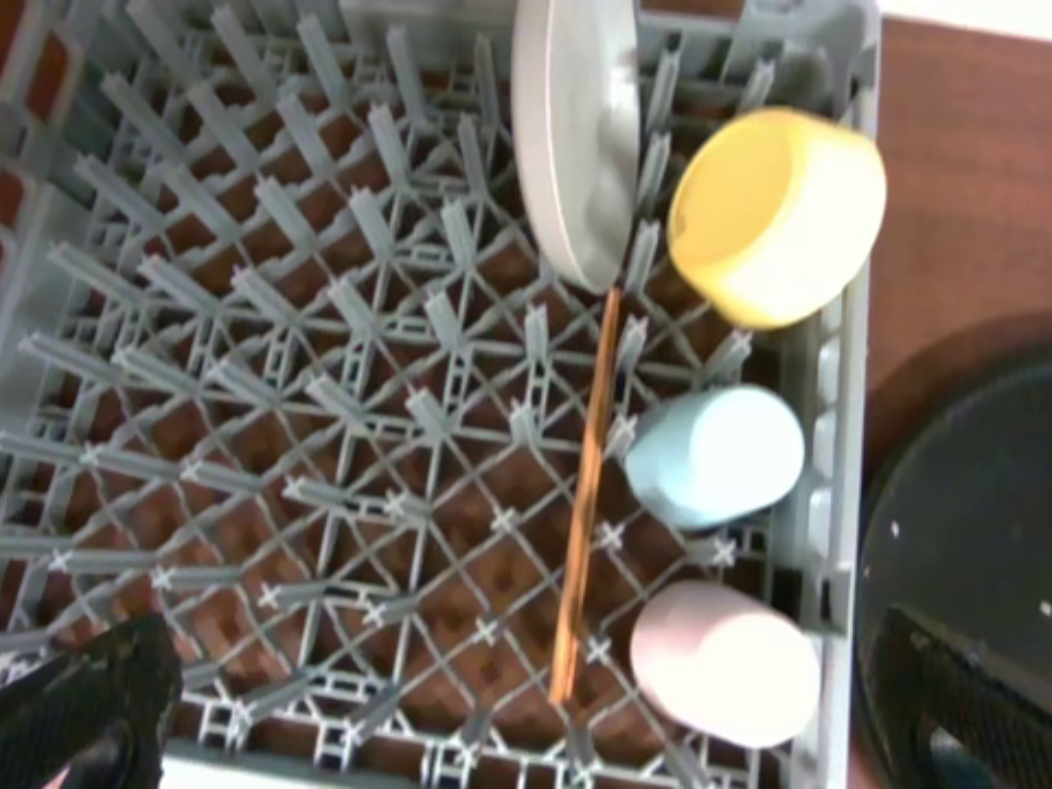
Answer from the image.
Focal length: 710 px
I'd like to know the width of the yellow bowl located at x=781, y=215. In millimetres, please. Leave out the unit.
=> 111
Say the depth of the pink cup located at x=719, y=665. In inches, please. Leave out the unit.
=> 12.4
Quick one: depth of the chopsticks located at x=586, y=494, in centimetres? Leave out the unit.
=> 41.0
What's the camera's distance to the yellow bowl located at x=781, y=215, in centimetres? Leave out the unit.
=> 34.4
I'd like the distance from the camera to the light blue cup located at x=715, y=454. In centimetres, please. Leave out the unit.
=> 33.1
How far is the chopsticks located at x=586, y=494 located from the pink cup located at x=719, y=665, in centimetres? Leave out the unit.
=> 12.6
